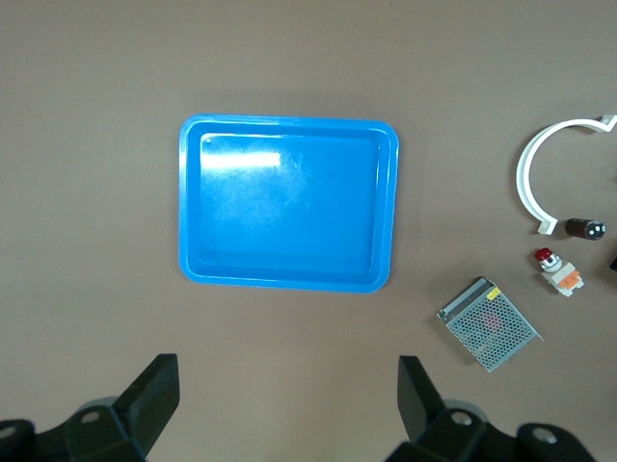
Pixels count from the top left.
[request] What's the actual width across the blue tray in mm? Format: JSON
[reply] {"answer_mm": 332}
